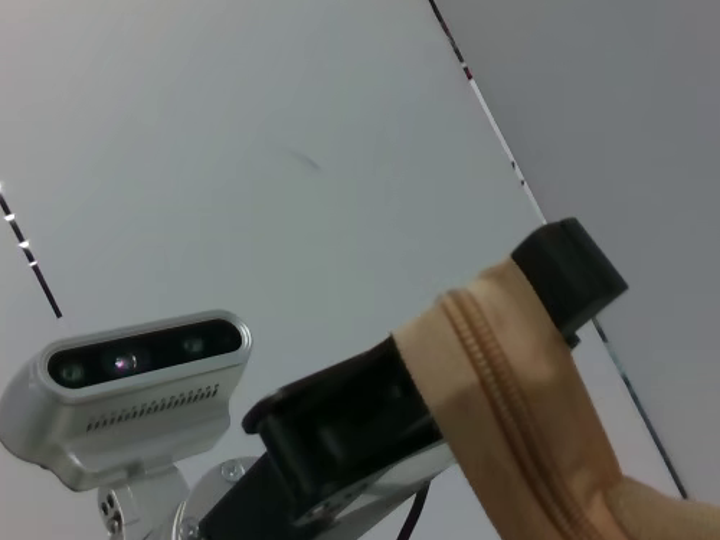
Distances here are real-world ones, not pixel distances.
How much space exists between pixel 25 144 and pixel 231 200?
167 mm

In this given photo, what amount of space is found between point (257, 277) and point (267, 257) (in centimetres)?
1.9

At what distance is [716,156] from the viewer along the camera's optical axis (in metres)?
0.640

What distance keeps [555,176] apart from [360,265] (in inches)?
7.40

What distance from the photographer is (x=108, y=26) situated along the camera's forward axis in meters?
0.712

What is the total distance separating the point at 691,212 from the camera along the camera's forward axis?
67.7 cm

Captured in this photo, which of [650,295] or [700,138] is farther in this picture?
[650,295]

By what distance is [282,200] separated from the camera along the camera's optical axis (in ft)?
2.415

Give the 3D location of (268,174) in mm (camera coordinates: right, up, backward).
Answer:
(-78, 81, -735)

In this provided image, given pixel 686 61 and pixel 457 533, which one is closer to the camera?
pixel 686 61

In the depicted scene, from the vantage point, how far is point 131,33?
2.350ft

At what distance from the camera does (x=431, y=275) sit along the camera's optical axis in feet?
2.503

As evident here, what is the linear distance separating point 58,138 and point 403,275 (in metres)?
0.307

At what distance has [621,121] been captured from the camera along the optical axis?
68.9 cm

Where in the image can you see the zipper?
[517, 435]

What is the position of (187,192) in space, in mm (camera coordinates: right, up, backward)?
(-142, 64, -717)

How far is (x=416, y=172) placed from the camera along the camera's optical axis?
2.521 ft

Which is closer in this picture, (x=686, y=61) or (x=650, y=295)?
(x=686, y=61)
